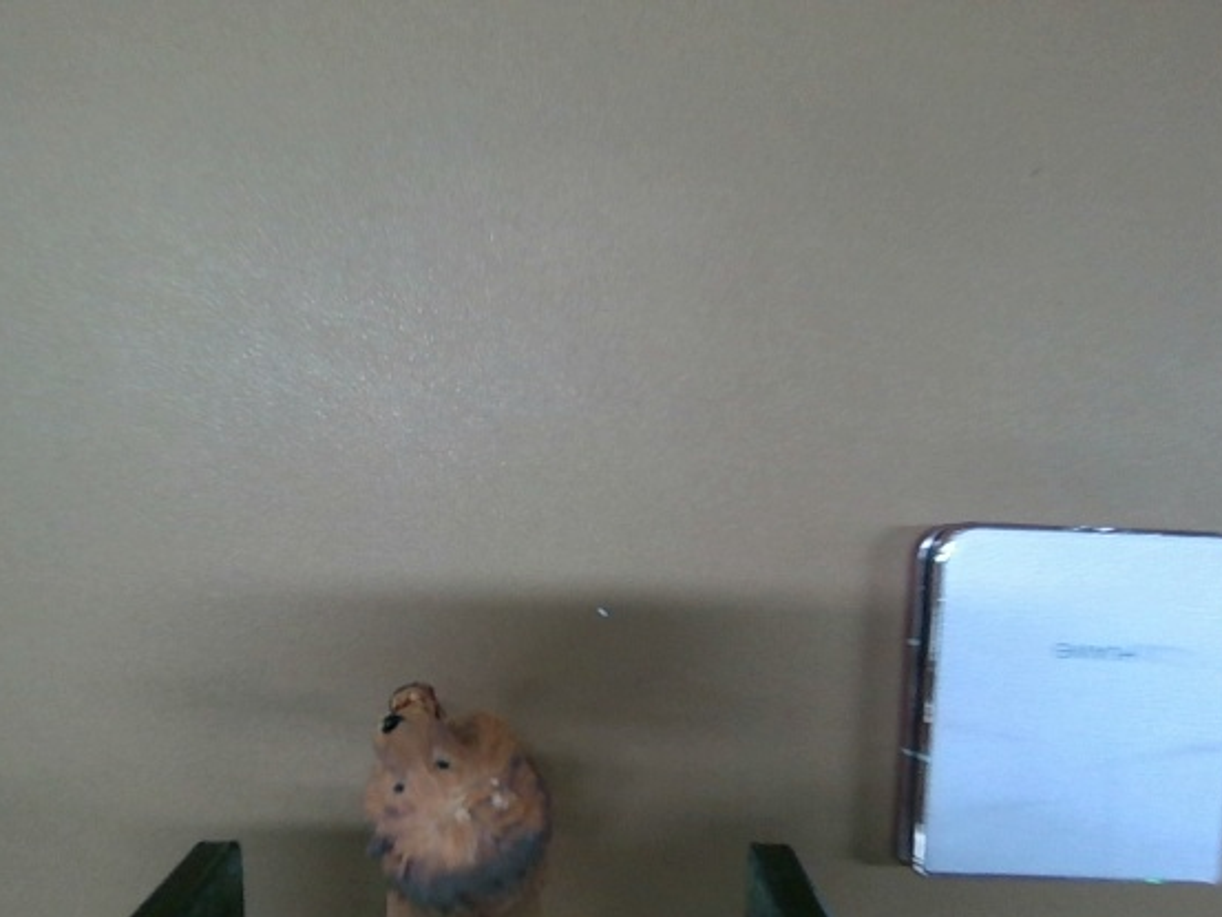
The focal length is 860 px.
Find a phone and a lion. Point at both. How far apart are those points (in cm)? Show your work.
Phone: at (1075, 703), depth ≈ 20.0 cm
Lion: at (460, 849), depth ≈ 14.7 cm
Difference in the image plane ≈ 14.0 cm
Depth difference = 20.0 - 14.7 = 5.3 cm
Distance = √(difference in the image plane² + depth difference²) = √(14.0² + 5.3²) = 15.0 cm
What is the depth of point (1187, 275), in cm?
21.0
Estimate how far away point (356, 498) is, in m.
0.203
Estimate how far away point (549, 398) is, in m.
0.204
